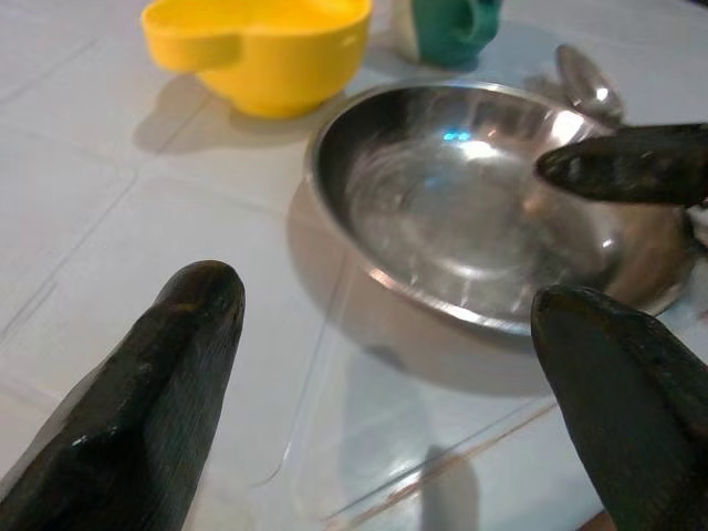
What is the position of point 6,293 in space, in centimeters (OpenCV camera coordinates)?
(-12.7, 1.0, 16.1)

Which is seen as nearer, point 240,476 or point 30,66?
point 240,476

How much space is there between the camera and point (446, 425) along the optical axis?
0.141 meters

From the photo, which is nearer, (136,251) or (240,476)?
(240,476)

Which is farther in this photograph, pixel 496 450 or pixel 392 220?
pixel 392 220

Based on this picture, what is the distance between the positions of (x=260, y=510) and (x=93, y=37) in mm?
324

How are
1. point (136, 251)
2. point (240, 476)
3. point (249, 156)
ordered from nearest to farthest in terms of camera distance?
point (240, 476)
point (136, 251)
point (249, 156)

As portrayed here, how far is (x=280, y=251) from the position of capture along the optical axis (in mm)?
183

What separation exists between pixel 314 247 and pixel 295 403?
67mm

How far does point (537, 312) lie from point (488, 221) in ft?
0.366

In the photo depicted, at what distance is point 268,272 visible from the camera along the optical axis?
0.176 meters

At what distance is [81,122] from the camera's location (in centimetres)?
23.4

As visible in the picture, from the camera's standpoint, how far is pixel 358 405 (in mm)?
144

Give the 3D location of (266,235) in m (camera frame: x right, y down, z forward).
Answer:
(-0.039, -0.013, 0.189)

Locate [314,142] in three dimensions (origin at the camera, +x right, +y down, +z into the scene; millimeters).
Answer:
(-19, -53, 192)

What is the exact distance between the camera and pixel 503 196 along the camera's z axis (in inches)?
8.54

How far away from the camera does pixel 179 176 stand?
0.209 meters

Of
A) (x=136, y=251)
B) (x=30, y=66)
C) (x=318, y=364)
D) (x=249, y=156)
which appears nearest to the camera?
(x=318, y=364)

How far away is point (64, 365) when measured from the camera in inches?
5.64

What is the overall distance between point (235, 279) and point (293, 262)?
0.292ft

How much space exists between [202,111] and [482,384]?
0.200m

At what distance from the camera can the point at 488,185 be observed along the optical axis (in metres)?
0.221

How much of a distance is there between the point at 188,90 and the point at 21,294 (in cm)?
14.9
